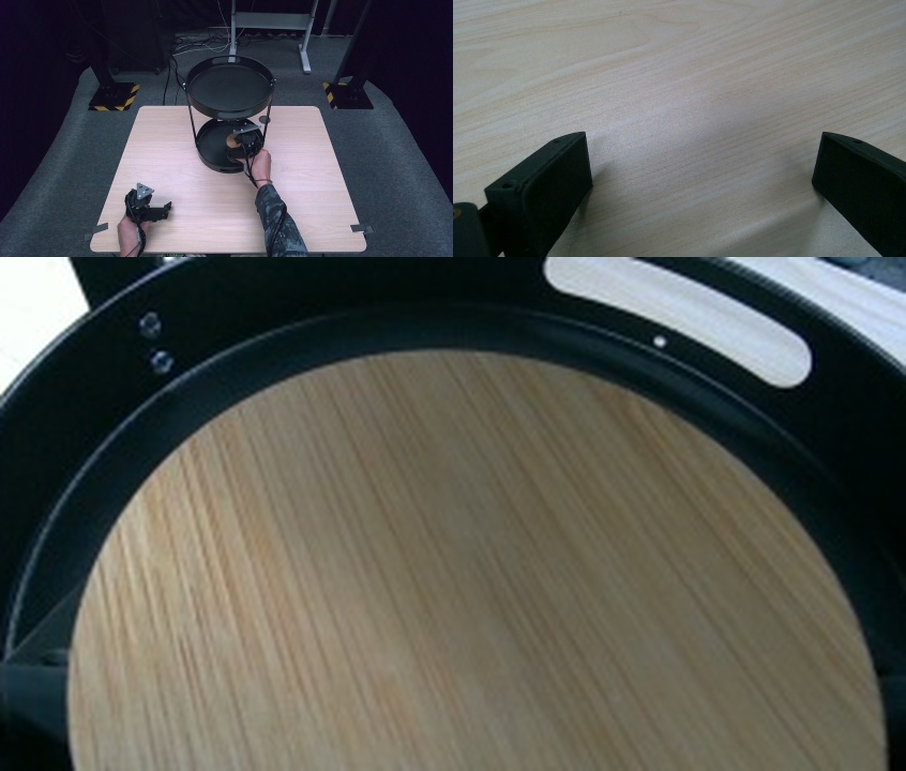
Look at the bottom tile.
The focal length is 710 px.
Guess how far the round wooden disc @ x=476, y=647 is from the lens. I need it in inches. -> Depth: 2.7 in.
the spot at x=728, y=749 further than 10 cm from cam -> No
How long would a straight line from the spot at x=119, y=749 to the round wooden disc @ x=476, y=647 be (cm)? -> Around 3.5 cm, point to point.
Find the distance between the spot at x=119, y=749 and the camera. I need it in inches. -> Roughly 2.4 in.
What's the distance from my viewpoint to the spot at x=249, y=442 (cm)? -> 8.1 cm or so.
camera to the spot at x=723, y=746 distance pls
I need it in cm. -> It's roughly 6.7 cm from the lens.
